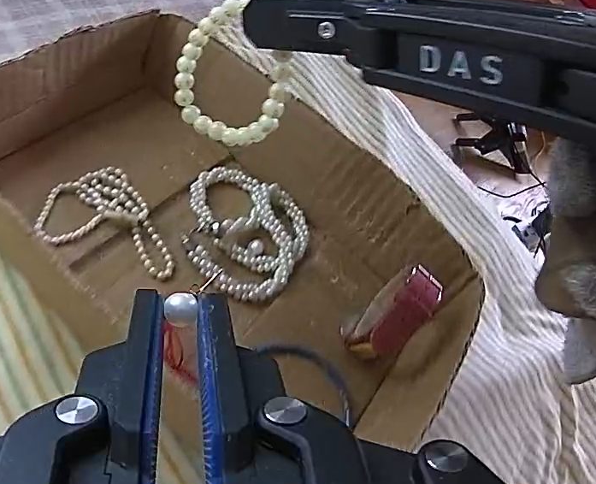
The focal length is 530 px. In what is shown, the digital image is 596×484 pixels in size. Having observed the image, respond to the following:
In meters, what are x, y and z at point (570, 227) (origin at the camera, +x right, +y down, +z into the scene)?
(0.079, -0.002, 0.137)

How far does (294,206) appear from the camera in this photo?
12.78 inches

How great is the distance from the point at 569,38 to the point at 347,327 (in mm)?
226

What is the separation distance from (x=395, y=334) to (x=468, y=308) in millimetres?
53

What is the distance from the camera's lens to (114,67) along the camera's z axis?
0.296 m

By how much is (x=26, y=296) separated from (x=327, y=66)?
0.324 meters

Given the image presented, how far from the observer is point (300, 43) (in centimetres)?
15.7

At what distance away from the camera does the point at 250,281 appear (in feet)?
0.941

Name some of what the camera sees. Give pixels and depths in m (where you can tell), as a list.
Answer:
- cardboard box [363, 182]: 0.307 m
- dangling bead bracelet [233, 88]
- single pearl [179, 308]: 0.120 m

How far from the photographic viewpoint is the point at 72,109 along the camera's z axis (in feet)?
0.926

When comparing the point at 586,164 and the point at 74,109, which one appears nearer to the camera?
the point at 586,164

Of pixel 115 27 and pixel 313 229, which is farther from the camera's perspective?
pixel 313 229

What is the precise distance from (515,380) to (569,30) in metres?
0.294

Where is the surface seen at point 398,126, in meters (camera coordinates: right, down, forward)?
(0.088, -0.096, 0.439)

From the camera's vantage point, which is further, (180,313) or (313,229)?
(313,229)

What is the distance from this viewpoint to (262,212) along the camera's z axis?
297 mm

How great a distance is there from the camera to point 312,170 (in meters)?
0.316

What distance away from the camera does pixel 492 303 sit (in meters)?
0.376
